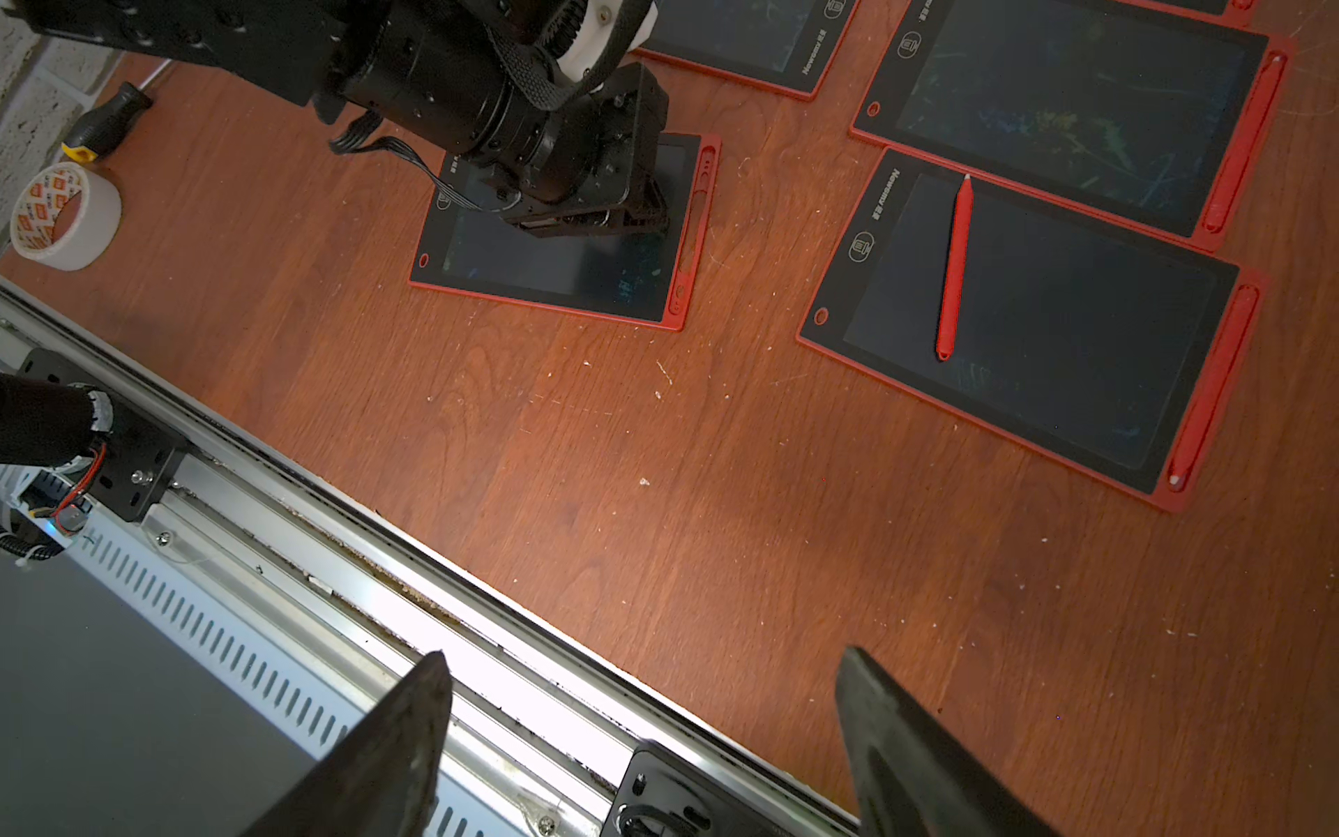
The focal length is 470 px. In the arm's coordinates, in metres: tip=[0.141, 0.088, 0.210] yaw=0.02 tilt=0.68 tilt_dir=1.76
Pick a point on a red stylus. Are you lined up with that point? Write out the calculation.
Red stylus: pixel (964, 190)
Where the gripper would land if lowered straight down: (699, 572)
Error right in the image ≈ 0.174 m
Error up in the image ≈ 0.226 m
Image right, in the arm's axes = (cos(yaw), sin(yaw)) = (cos(0.02), sin(0.02)) = (1.000, 0.020)
Image up, in the arm's axes = (-sin(yaw), cos(yaw)) = (-0.020, 1.000)
Move = error right · image right + error up · image up = 0.174 · (1.000, 0.020) + 0.226 · (-0.020, 1.000) = (0.169, 0.229) m
New position = tip + move = (0.141, 0.088) + (0.169, 0.229) = (0.310, 0.317) m
Distance to move = √(0.169² + 0.229²) = 0.285 m
Lined up (within 0.02 m)? 0.285 ≥ 0.02, so no
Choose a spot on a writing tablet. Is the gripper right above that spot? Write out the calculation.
Writing tablet: pixel (755, 42)
Where the gripper would land if lowered straight down: (699, 572)
Error right in the image ≈ 0.045 m
Error up in the image ≈ 0.349 m
Image right, in the arm's axes = (cos(yaw), sin(yaw)) = (cos(0.02), sin(0.02)) = (1.000, 0.020)
Image up, in the arm's axes = (-sin(yaw), cos(yaw)) = (-0.020, 1.000)
Move = error right · image right + error up · image up = 0.045 · (1.000, 0.020) + 0.349 · (-0.020, 1.000) = (0.038, 0.350) m
New position = tip + move = (0.141, 0.088) + (0.038, 0.350) = (0.179, 0.438) m
Distance to move = √(0.038² + 0.350²) = 0.352 m
Lined up (within 0.02 m)? 0.352 ≥ 0.02, so no
